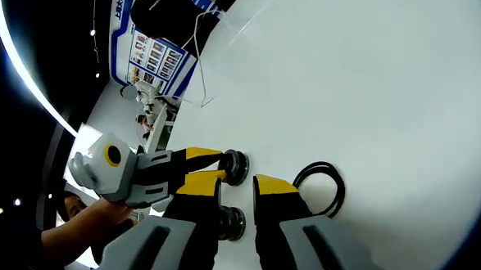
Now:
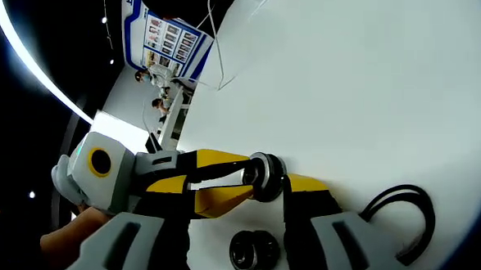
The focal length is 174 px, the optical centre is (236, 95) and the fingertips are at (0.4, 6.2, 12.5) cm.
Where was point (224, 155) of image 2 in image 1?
[205, 151]
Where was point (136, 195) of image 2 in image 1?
[137, 186]
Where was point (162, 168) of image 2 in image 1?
[160, 163]
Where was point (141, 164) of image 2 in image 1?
[142, 160]
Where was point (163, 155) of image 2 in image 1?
[159, 154]
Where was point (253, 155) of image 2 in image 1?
[226, 152]
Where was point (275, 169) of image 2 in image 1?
[240, 161]
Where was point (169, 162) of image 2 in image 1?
[165, 158]
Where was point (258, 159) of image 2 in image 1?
[229, 154]
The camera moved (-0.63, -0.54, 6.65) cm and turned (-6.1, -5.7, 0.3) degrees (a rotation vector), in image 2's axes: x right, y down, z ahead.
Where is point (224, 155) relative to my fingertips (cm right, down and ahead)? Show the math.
Same point in image 1: (205, 151)
Lens distortion: small
Corrected for the turn = (205, 151) rotated by (6.1, 5.7, -0.3) degrees = (223, 131)
Shift in y = 131 - 155 = -24 px
Pixels from centre = 131 - 95 = 36 px
Depth = (focal length * move down - pixels from centre * move ahead) / shift = (174 * (-0.54) - 36 * 6.65) / (-24) = (-93.96 - 239.4) / (-24) = -333.36 / (-24) = 13.9 cm
Right of the camera ≈ -1.1 cm
Down from the camera ≈ 5.0 cm
From the fingertips = (right, down, depth) - fingertips = (-1.1, 5.0, 13.9) - (0.4, 6.2, 12.5) = (-1.5, -1.2, 1.4) cm
If I closed now, would that point be between the fingertips? maybe
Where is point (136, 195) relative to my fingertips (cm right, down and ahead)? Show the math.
Same point in image 1: (137, 186)
Lens distortion: too large to triangulate
Estimated depth ≈ 13.2 cm
Right of the camera ≈ -10.1 cm
Down from the camera ≈ 10.1 cm
From the fingertips = (right, down, depth) - fingertips = (-10.1, 10.1, 13.2) - (0.4, 6.2, 12.5) = (-10.5, 3.9, 0.7) cm
If I closed now, would that point be between the fingertips? no
